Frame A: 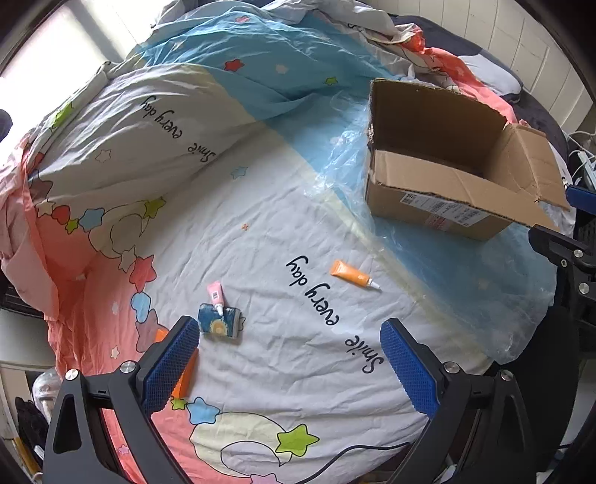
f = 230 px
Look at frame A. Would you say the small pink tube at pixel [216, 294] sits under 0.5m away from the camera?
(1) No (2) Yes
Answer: (2)
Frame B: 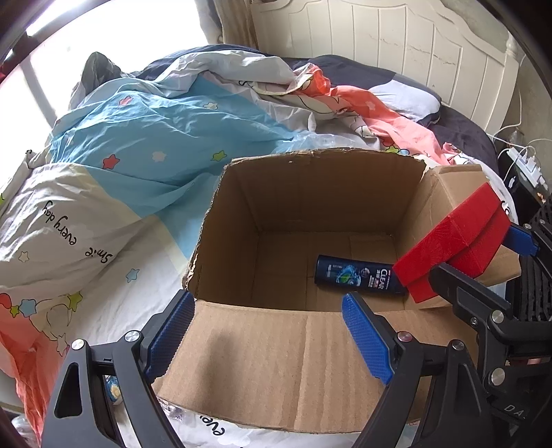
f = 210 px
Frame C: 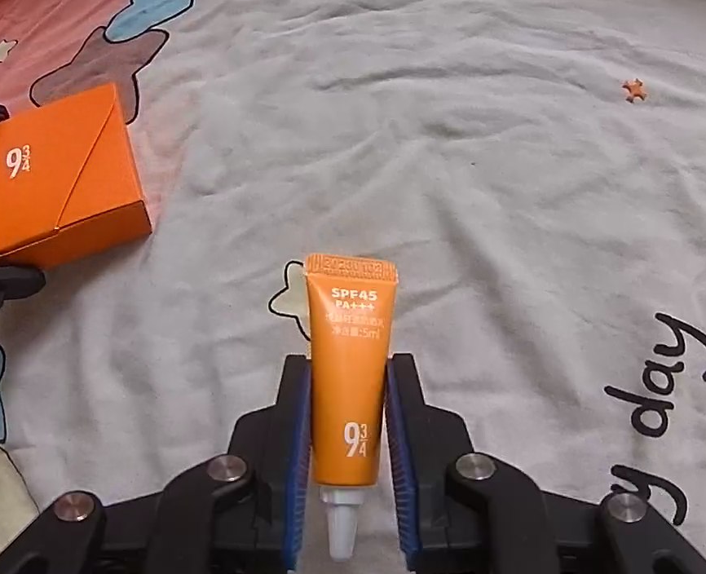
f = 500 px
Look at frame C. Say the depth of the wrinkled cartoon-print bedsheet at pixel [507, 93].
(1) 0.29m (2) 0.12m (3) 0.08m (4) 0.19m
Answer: (4)
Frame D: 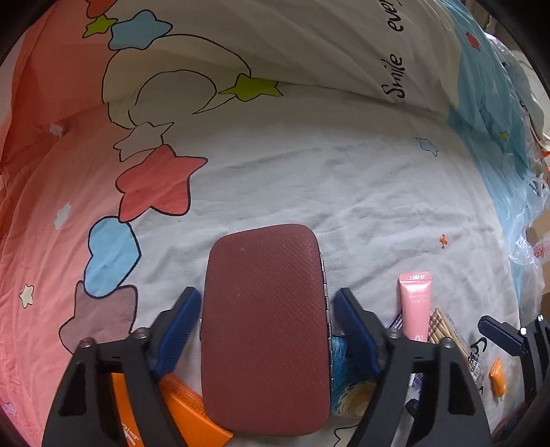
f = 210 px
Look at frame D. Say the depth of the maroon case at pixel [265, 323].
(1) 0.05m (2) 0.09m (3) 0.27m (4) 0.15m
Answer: (2)
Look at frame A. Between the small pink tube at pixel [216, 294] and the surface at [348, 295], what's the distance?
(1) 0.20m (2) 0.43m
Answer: (1)
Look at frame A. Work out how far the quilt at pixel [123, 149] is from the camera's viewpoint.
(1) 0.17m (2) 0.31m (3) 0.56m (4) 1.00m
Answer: (2)
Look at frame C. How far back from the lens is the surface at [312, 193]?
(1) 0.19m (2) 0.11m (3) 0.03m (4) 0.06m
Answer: (1)
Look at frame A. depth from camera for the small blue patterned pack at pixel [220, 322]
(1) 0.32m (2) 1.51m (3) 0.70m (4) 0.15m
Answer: (1)
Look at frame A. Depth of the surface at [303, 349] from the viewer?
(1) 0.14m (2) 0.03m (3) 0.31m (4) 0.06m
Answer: (3)
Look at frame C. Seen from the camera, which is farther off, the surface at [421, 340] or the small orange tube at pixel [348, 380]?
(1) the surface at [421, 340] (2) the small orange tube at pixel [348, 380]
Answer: (1)
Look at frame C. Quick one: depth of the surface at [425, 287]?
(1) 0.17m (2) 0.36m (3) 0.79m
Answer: (1)
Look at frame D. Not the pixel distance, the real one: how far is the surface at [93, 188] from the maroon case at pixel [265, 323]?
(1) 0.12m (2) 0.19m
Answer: (2)
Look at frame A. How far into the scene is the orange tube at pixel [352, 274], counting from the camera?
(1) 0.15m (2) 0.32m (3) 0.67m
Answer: (2)
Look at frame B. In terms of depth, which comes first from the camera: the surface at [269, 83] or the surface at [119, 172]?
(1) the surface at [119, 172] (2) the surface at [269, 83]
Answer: (1)
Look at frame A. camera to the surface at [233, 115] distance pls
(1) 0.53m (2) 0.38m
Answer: (2)
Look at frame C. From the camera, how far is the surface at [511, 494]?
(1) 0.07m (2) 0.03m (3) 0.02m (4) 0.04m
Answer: (1)
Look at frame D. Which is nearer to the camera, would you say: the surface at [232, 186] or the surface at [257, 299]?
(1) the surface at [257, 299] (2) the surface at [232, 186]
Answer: (1)
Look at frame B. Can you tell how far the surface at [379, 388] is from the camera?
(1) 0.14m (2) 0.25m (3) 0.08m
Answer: (3)
